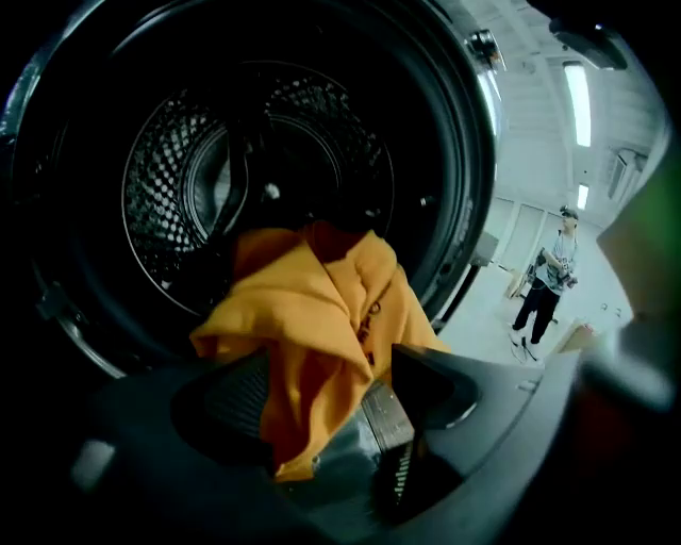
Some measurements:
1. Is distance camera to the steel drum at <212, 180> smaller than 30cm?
Nope.
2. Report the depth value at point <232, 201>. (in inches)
16.0in.
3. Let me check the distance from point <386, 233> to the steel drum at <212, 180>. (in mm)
494mm.
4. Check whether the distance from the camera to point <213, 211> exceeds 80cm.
Nope.
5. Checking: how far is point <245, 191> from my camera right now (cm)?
39.9cm.
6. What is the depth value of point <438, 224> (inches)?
5.7in.
